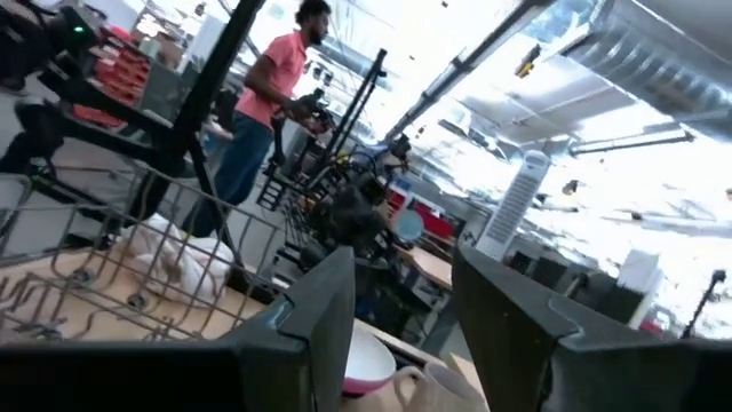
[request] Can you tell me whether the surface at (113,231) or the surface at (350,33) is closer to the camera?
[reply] the surface at (113,231)
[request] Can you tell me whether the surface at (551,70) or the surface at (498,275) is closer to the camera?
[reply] the surface at (498,275)
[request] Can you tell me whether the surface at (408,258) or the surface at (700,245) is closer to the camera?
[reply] the surface at (408,258)
